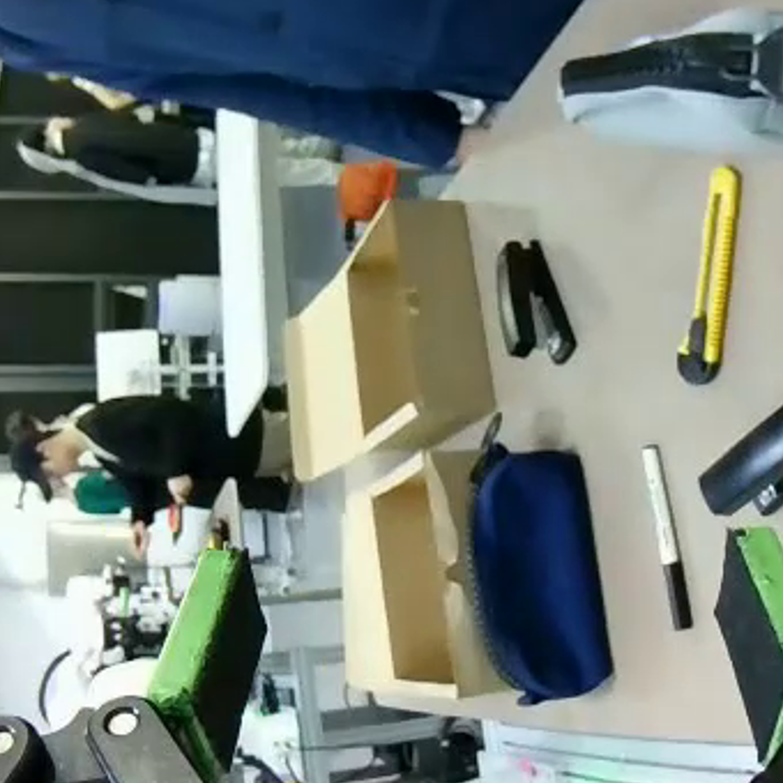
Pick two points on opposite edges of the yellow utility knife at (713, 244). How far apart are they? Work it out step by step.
Real size ≈ 14.7 cm
Endpoints: (696, 383), (723, 166)
Apparent size = √((723 − 696)² + (383 − 166)²) = 219 px
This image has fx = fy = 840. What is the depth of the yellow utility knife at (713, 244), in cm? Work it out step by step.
Distance from the camera = focal length × real size ÷ apparent size = 840 × 14.7 ÷ 219 = 56.4 cm
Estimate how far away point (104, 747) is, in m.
0.09
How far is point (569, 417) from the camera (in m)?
0.72
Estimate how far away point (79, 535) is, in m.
5.88
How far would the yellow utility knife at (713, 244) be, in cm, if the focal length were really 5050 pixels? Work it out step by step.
Distance from the camera = focal length × real size ÷ apparent size = 5050 × 14.7 ÷ 219 = 339.0 cm
